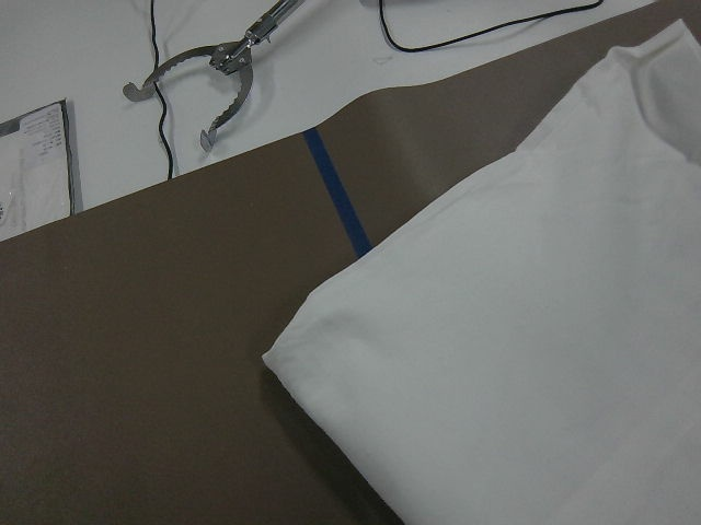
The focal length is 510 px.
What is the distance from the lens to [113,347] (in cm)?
29.4

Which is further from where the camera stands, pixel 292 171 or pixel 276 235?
pixel 292 171

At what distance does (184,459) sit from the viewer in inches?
10.05

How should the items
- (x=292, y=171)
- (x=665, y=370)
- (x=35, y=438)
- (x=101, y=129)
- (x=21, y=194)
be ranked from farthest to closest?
(x=101, y=129) > (x=21, y=194) > (x=292, y=171) > (x=35, y=438) > (x=665, y=370)

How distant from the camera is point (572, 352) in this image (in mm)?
253

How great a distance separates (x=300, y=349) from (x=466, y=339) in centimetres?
8.4

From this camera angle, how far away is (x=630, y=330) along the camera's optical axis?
25.4cm

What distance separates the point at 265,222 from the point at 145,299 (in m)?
0.086

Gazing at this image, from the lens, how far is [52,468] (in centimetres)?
26.2

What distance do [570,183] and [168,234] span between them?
0.253 metres

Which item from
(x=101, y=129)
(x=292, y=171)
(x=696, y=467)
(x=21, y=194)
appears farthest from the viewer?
(x=101, y=129)

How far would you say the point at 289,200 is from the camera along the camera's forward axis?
12.98 inches

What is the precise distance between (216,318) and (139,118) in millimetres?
354

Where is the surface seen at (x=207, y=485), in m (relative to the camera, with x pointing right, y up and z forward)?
(-0.070, -0.107, 0.247)

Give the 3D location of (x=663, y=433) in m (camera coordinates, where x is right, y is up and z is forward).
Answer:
(0.140, -0.076, 0.228)

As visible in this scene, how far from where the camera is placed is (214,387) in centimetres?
27.3

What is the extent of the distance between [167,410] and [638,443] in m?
0.230

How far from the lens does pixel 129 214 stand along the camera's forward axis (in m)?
0.344

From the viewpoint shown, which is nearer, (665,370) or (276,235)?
(665,370)

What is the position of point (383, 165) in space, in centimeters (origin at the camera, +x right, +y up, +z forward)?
(2.1, 6.5, 33.2)

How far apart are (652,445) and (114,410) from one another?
266 mm

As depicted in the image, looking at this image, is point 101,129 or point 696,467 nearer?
point 696,467

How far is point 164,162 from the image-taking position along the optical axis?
51.3cm
